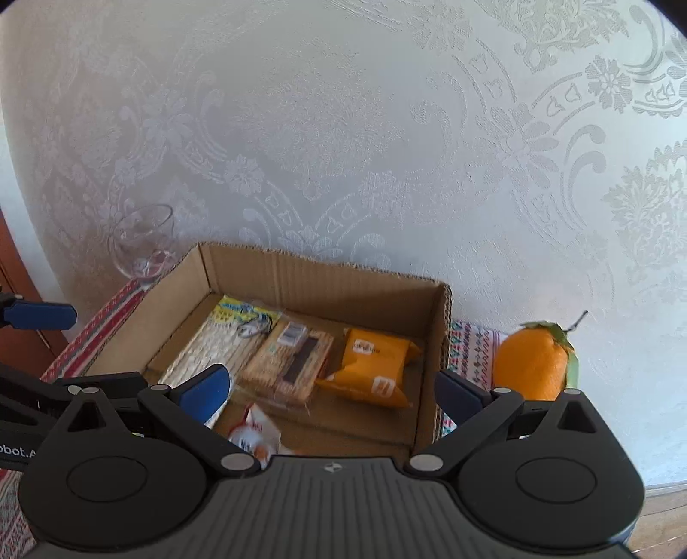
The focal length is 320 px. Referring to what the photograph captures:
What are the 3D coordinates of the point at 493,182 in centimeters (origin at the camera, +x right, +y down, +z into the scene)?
(13.3, -9.4, 23.4)

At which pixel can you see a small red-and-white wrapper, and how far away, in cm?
(253, 434), 20.8 cm

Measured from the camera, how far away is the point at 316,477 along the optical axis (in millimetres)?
53

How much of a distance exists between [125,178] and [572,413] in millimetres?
500

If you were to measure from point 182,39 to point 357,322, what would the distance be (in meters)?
0.348

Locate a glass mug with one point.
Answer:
(142, 245)

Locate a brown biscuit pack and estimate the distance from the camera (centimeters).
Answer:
(292, 361), 25.3 centimeters

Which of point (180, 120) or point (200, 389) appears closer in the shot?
point (200, 389)

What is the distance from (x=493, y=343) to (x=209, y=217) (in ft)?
1.156

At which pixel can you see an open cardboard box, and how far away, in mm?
(318, 280), 298 mm

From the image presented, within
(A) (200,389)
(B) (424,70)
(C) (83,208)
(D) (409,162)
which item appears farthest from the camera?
(C) (83,208)

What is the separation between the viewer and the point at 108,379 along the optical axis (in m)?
0.118

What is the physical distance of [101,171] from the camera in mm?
362

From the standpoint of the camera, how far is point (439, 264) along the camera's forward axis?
0.300 meters

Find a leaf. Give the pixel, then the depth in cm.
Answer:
(572, 370), 21.0 cm

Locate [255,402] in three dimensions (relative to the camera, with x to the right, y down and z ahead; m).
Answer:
(-0.061, 0.083, 0.234)

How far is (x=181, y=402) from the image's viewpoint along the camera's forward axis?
89mm

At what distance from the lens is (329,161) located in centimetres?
27.0

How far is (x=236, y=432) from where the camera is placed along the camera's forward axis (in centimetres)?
21.0

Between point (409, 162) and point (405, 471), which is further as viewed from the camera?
point (409, 162)

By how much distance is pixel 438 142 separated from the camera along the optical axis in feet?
0.755

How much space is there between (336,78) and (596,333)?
14.86 inches

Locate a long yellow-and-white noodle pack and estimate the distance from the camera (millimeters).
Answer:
[215, 348], 268 millimeters
